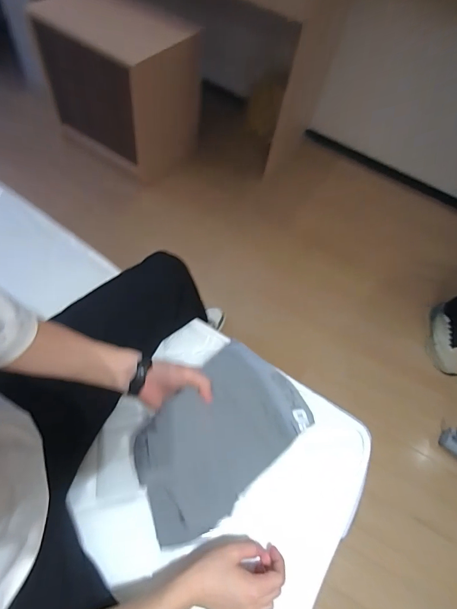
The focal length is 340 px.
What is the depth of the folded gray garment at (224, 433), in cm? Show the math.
Endpoints: (156, 536), (299, 393)
True size ~ 30.1 cm
Size in the image = sqrt((299 - 156)**2 + (536 - 393)**2) = 202 px
Distance = focal length * true size / size in the image = 340 * 30.1 / 202 = 50.7 cm
